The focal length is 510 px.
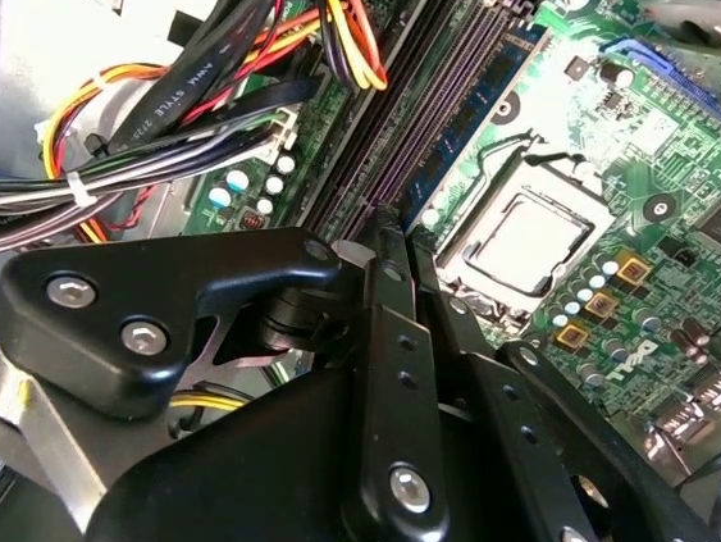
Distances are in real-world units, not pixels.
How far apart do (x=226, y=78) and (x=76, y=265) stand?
2.47 inches

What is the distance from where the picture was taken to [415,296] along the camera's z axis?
131mm

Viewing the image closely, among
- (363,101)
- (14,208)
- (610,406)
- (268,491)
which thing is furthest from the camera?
(610,406)

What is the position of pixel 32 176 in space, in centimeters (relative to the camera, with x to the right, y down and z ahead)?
(-13.5, -3.9, 20.6)

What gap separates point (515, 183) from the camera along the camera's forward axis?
18.4 centimetres

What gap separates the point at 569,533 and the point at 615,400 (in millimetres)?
204

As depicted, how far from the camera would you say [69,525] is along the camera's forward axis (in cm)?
21.5

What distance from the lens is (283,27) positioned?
12.1 cm

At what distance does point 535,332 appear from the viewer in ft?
0.72

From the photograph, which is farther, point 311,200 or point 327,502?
point 311,200

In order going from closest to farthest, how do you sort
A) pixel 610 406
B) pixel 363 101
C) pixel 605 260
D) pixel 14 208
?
pixel 14 208, pixel 363 101, pixel 605 260, pixel 610 406

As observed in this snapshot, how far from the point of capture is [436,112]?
17.1cm

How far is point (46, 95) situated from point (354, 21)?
0.14 m

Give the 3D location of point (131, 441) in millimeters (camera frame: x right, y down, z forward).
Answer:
(-30, 22, 66)

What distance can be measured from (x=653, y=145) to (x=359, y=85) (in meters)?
0.12

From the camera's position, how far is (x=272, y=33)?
0.383ft

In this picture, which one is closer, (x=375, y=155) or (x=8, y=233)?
(x=8, y=233)

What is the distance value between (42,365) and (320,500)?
0.04 metres

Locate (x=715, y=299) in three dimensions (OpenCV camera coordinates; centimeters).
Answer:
(15.0, 1.2, 21.4)

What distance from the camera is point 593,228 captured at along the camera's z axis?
0.629ft

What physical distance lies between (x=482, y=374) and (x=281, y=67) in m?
0.10

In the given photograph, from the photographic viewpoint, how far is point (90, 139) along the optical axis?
0.419 ft

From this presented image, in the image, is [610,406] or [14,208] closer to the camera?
[14,208]
